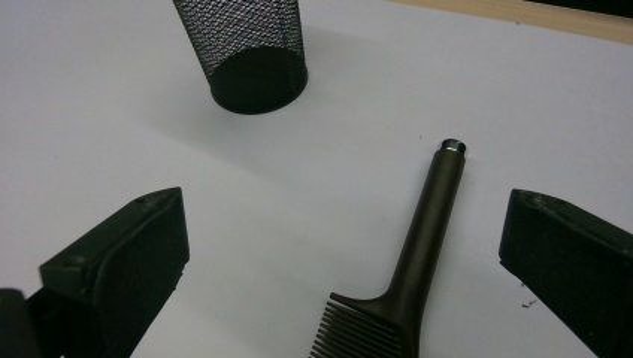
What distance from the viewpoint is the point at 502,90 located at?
248 mm

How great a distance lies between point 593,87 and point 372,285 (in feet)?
0.75

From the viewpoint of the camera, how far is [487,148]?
218 millimetres

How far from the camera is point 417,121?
0.776 ft

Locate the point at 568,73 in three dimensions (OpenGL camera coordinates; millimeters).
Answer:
(198, 82, -253)

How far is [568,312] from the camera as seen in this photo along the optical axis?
0.07 meters

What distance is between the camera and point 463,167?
193 millimetres

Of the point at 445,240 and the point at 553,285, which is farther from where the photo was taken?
the point at 445,240

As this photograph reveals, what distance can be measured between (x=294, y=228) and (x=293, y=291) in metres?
0.04

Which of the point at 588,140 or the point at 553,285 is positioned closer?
the point at 553,285

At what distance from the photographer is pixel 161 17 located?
13.90 inches

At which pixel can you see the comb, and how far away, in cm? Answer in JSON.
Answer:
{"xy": [423, 237], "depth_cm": 16.8}

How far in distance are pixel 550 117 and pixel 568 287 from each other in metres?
0.20

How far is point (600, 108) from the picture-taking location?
0.23 m

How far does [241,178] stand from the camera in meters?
0.22

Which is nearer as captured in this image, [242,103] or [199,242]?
[199,242]

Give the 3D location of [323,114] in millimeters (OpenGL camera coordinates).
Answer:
(6, 49, -248)

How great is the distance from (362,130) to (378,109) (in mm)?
25
